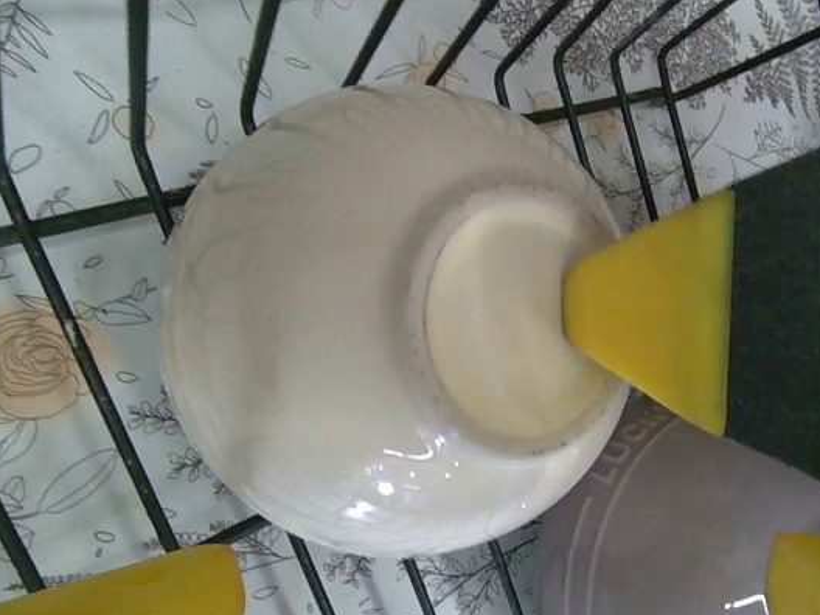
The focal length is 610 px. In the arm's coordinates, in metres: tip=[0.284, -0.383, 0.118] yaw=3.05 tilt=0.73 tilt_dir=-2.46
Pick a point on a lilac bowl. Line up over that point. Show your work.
Lilac bowl: at (668, 595)
Where the gripper would land: (431, 534)
Error right in the image ≈ 0.073 m
Error up in the image ≈ -0.030 m
Image right, in the arm's axes = (cos(yaw), sin(yaw)) = (cos(3.05), sin(3.05)) = (-0.996, 0.091)
Image up, in the arm's axes = (-sin(yaw), cos(yaw)) = (-0.091, -0.996)
Move = error right × image right + error up × image up = 0.073 × (-0.996, 0.091) + (-0.030) × (-0.091, -0.996) = (-0.070, 0.037) m
Goal = tip + move = (0.284, -0.383) + (-0.070, 0.037) = (0.214, -0.346) m
Length of the move = √((-0.070)² + 0.037²) = 0.079 m
Lined up before the move (within 0.02 m)? 0.079 ≥ 0.02, so no
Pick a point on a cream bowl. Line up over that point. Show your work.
Cream bowl: at (312, 316)
Where the gripper would land: (431, 534)
Error right in the image ≈ -0.024 m
Error up in the image ≈ 0.040 m
Image right, in the arm's axes = (cos(yaw), sin(yaw)) = (cos(3.05), sin(3.05)) = (-0.996, 0.091)
Image up, in the arm's axes = (-sin(yaw), cos(yaw)) = (-0.091, -0.996)
Move = error right × image right + error up × image up = -0.024 × (-0.996, 0.091) + 0.040 × (-0.091, -0.996) = (0.020, -0.042) m
Goal = tip + move = (0.284, -0.383) + (0.020, -0.042) = (0.304, -0.425) m
Length of the move = √(0.020² + (-0.042)²) = 0.047 m
Lined up before the move (within 0.02 m)? 0.047 ≥ 0.02, so no
